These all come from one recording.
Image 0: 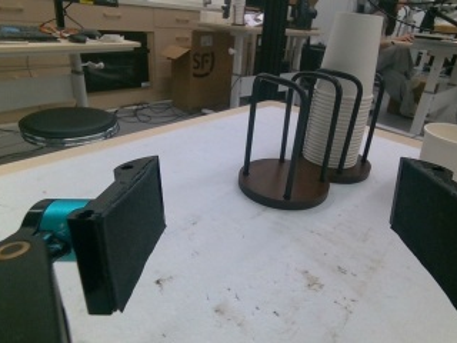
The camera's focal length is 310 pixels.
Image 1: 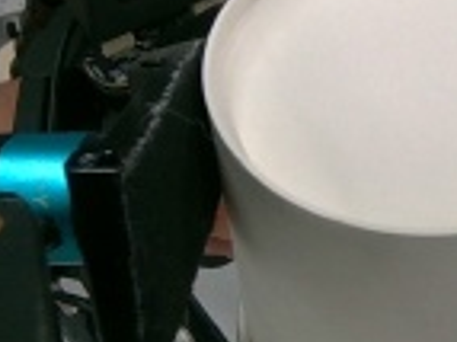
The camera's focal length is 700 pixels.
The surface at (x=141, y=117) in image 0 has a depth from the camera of 2.4 m.
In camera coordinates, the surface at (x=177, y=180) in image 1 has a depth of 0.1 m.
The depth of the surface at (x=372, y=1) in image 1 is 0.1 m.
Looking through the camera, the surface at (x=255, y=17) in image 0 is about 2.3 m away.
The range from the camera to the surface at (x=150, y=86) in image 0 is 2.7 m.
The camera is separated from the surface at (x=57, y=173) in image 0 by 0.4 m.
